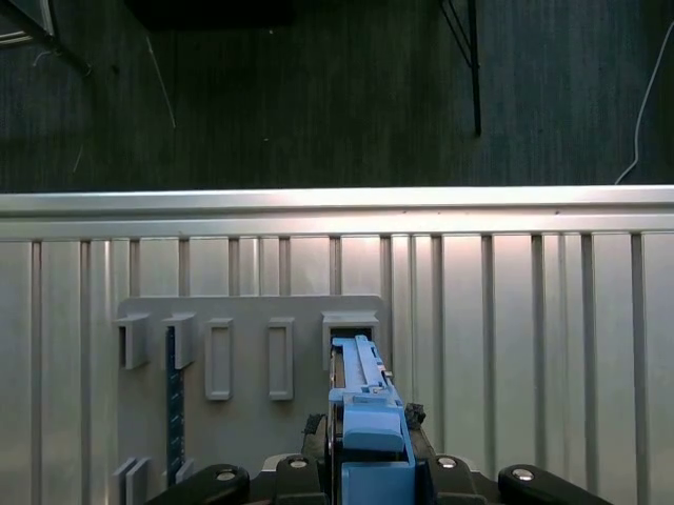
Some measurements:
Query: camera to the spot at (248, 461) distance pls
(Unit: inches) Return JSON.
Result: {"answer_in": 12.3}
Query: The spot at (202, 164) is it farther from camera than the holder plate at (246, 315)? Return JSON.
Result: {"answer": true}
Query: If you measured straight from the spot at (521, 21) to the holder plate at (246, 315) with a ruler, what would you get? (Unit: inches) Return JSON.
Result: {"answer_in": 50.0}
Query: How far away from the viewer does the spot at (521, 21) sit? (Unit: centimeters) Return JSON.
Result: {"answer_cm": 117.7}
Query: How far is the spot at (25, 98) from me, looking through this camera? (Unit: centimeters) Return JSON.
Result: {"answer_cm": 116.3}
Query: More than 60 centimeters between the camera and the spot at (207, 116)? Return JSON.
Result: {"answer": true}
